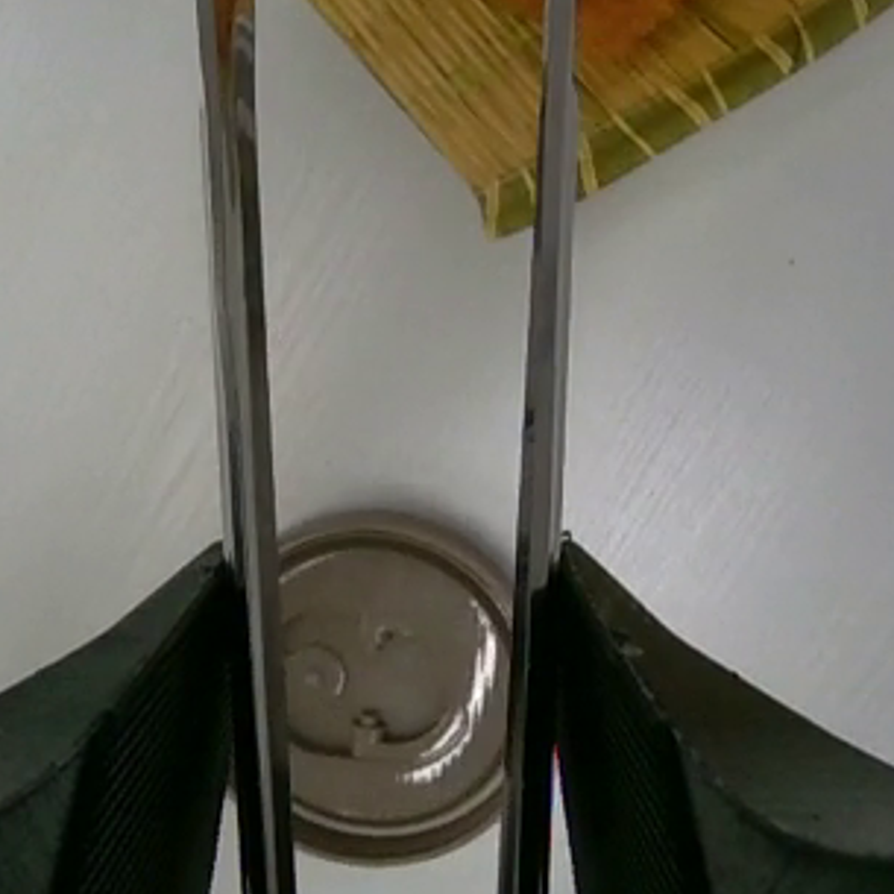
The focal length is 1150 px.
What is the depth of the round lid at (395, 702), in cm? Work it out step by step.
Real span: about 11.6 cm
Opposite edges: (395, 520), (395, 860)
Span in the image = 860 - 520 = 340 px
Distance from the camera = focal length * real span / span in the image = 1150 * 11.6 / 340 = 39.2 cm
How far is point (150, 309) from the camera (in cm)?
37.4
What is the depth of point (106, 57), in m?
0.363
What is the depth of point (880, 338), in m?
0.348
